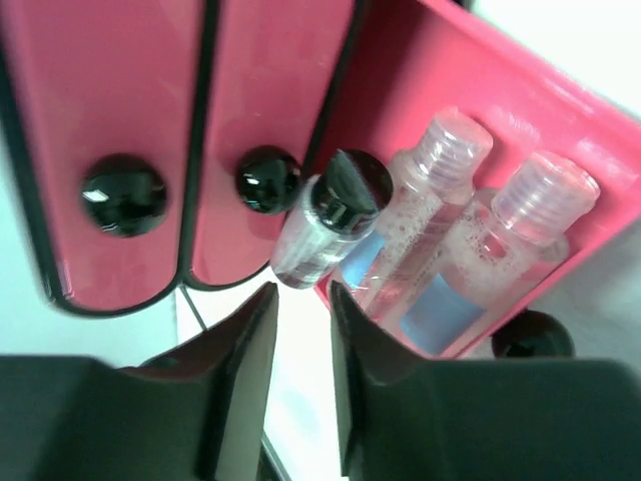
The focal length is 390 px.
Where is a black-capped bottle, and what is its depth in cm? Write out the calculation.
Position in the image: (326, 225)
Opposite edges: (296, 201), (361, 240)
Span in the image = √((361 - 296)² + (240 - 201)²) = 76 px
Actual span ≈ 3.3 cm
Distance from the camera = focal length × actual span / span in the image = 390 × 3.3 / 76 = 16.9 cm
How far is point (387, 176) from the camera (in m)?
0.150
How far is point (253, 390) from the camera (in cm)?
9.8
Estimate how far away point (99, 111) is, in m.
0.124
